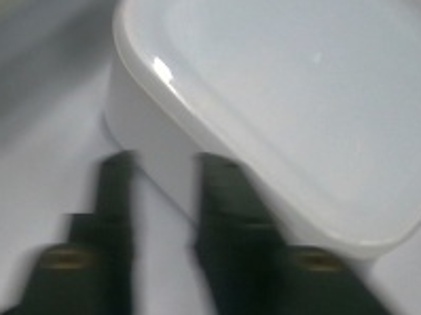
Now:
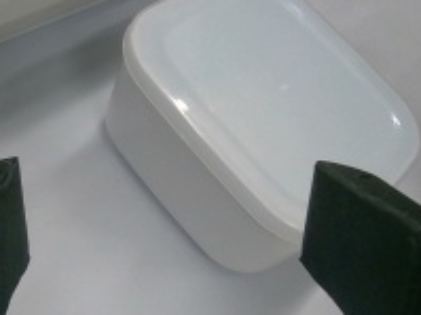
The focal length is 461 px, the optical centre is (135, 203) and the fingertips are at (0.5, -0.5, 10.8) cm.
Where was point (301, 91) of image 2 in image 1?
[339, 61]
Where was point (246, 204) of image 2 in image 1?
[280, 213]
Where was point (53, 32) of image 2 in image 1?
[34, 13]
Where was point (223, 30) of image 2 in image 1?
out of view
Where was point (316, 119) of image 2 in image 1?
[361, 94]
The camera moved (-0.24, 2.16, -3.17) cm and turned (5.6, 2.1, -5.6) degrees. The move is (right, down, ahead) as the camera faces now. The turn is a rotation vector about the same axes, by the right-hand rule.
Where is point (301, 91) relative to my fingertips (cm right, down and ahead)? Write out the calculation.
In image 1: (339, 61)
Lens distortion: small
With the camera's turn undone = (339, 61) rotated by (-5.6, -2.1, 5.6) degrees = (325, 130)
Disparity in y = 130 − 91 = 39 px
Pixels from centre = 130 − 203 = -73 px
Depth = (focal length × move down − pixels from centre × move ahead) ÷ disparity = (461 × 2.16 − (-73) × (-3.17)) ÷ 39 = (995.76 − 231.41) ÷ 39 = 764.35 ÷ 39 = 19.6 cm
Right of the camera = (x − centre x) × depth ÷ focal length = (301 − 135) × 19.6 ÷ 461 = 7.1 cm
Down from the camera = (y − centre y) × depth ÷ focal length = (91 − 203) × 19.6 ÷ 461 = -4.8 cm
From the fingertips = (right, down, depth) − fingertips = (7.1, -4.8, 19.6) − (0.5, -0.5, 10.8) = (6.6, -4.3, 8.8) cm
Between the fingers? no
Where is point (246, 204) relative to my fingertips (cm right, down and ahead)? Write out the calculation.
In image 1: (280, 213)
Lens distortion: small
With the camera's turn undone = (280, 213) rotated by (-5.6, -2.1, 5.6) degrees = (259, 271)
Disparity in y = 271 − 204 = 67 px
Pixels from centre = 271 − 203 = 68 px
Depth = (focal length × move down − pixels from centre × move ahead) ÷ disparity = (461 × 2.16 − 68 × (-3.17)) ÷ 67 = (995.76 − (-215.56)) ÷ 67 = 1211.32 ÷ 67 = 18.1 cm
Right of the camera = (x − centre x) × depth ÷ focal length = (246 − 135) × 18.1 ÷ 461 = 4.4 cm
Down from the camera = (y − centre y) × depth ÷ focal length = (204 − 203) × 18.1 ÷ 461 = 0.0 cm
From the fingertips = (right, down, depth) − fingertips = (4.4, 0.0, 18.1) − (0.5, -0.5, 10.8) = (3.9, 0.5, 7.3) cm
Between the fingers? no
